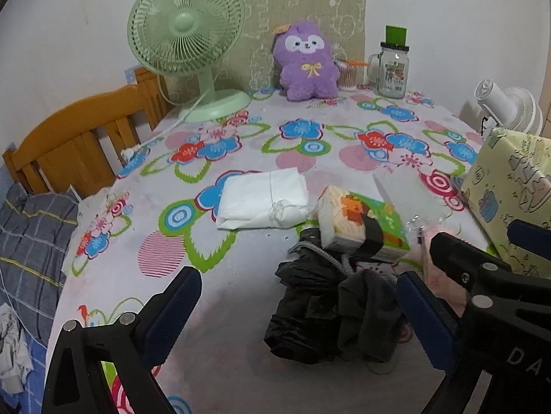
- Find the green desk fan. Give the pixel, then the depth in millimeters. Not visible? Then just say "null".
- column 187, row 32, 290 millimetres
- Where in the image can you see a white folded cloth? Not visible? Then just say "null".
- column 263, row 197
- At which pixel can you see the flowered tablecloth, and how far away, in millimeters? Not visible? Then just say "null".
- column 256, row 376, 127 millimetres
- Point to a green-orange tissue pack, then give the depth in millimeters. Not visible? Then just say "null".
- column 360, row 225, 167 millimetres
